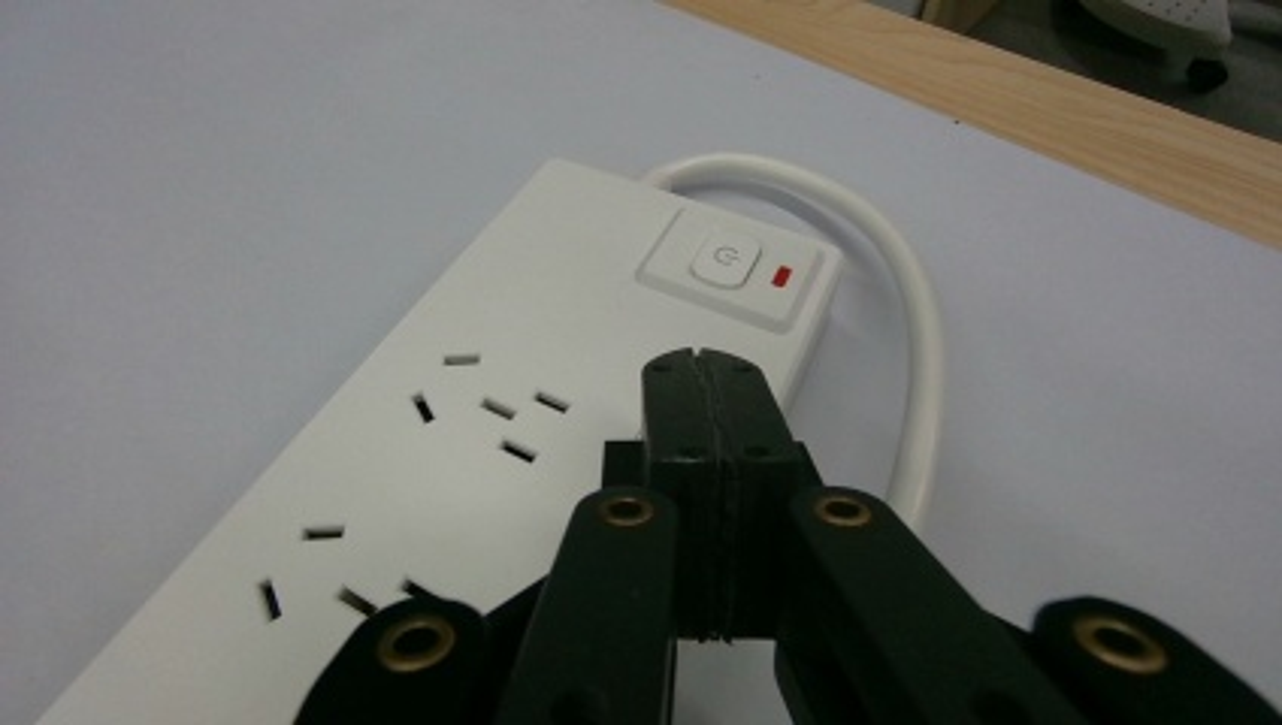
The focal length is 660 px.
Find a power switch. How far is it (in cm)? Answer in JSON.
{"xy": [727, 255], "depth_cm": 15.5}
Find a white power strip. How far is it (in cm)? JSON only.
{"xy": [430, 478], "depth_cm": 12.7}
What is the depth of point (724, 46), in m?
0.26
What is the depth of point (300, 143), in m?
0.23
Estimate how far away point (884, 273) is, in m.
0.19
